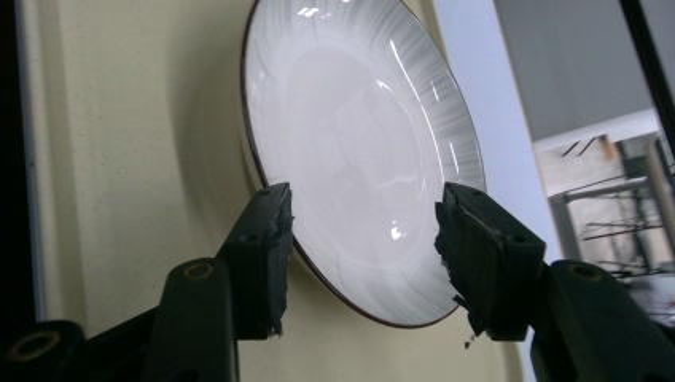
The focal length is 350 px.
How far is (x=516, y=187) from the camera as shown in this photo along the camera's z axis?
1.242ft

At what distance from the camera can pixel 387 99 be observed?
222mm

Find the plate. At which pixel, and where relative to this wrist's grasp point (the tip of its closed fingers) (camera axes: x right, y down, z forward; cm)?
[358,152], offset (0.3, -2.8, 8.1)

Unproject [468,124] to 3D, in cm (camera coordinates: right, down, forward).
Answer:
(9.1, -4.5, 23.7)

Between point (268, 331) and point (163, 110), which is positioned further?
point (163, 110)

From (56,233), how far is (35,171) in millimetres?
19

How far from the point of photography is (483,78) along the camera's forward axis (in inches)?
15.09

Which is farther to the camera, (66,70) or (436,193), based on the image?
(436,193)

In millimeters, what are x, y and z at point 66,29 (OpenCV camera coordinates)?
(-88, -52, 112)

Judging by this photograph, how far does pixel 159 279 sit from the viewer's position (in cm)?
11.5

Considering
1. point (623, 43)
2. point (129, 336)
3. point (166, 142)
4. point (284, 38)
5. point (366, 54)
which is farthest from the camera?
point (623, 43)

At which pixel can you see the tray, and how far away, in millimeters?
(120,159), 115 millimeters

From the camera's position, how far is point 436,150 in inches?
9.27

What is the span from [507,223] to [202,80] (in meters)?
0.127

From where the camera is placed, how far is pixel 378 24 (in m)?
0.207

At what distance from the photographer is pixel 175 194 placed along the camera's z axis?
12.5 centimetres

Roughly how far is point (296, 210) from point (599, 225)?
2759 millimetres

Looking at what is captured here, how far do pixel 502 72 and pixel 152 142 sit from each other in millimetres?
436

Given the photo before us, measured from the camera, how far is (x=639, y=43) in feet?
2.835
